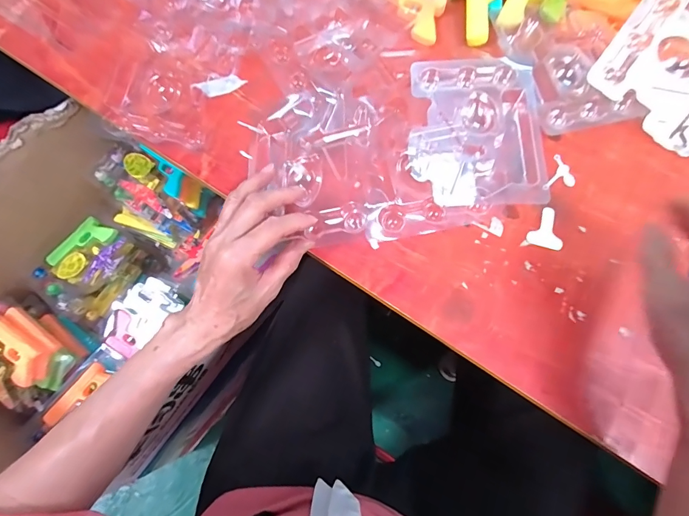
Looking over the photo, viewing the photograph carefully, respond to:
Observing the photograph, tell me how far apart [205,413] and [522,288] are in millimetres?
732

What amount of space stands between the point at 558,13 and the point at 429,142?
25.4 centimetres

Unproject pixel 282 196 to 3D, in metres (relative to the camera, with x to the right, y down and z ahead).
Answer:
(-0.055, -0.054, 0.336)

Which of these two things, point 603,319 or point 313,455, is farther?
point 313,455

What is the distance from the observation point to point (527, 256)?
14.95 inches

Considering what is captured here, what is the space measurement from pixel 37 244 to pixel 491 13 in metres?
0.795

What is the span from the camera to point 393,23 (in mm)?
435

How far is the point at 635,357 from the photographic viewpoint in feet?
1.149

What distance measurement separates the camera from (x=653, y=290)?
0.282 meters

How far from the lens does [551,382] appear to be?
0.347 meters

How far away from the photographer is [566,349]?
35.6 cm

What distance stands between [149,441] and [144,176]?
0.439m

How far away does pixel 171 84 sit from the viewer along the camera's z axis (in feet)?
1.375

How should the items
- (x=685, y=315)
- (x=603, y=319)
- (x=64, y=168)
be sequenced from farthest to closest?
(x=64, y=168) → (x=603, y=319) → (x=685, y=315)

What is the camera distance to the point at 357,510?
13.73 inches

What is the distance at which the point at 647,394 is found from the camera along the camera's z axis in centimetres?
34.2

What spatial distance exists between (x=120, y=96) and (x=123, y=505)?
936 mm

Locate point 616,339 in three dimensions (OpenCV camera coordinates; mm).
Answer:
(256, 77, 356)

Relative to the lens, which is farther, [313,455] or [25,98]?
[25,98]

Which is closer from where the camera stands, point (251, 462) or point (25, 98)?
point (251, 462)

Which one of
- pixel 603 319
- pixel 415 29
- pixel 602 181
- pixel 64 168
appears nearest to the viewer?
pixel 603 319

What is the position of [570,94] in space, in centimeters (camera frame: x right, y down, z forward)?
(24.9, -18.1, 41.6)

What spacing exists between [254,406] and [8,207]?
520 mm
